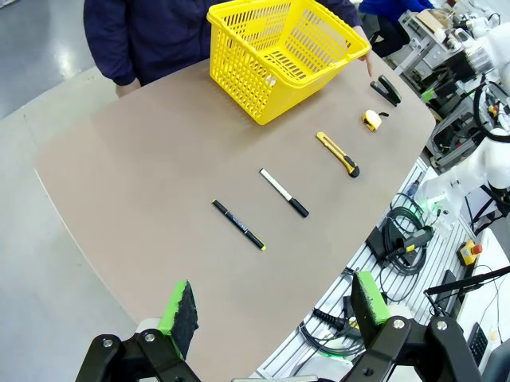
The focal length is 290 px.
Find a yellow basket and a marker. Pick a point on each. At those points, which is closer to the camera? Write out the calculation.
Yellow basket: at (279, 49), depth ~ 78.3 cm
Marker: at (295, 203), depth ~ 59.4 cm
Compare the depths: 59.4 < 78.3
Answer: marker
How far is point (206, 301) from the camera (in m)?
0.471
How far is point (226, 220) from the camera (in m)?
0.541
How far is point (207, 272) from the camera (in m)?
0.492
